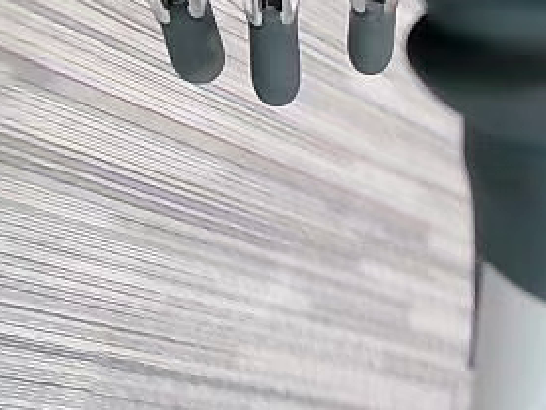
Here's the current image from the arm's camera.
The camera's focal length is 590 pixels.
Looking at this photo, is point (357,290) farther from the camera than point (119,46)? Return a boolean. True
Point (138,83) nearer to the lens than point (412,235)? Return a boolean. True
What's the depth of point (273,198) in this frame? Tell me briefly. I'd estimate 62.9 cm.
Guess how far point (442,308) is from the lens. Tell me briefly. I'd say 71.9 cm.
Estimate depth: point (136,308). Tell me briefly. About 56.5 cm.
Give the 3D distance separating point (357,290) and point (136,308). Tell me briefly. I'd say 24.4 cm.
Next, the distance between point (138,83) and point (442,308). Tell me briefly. Best guess: 44.0 cm.
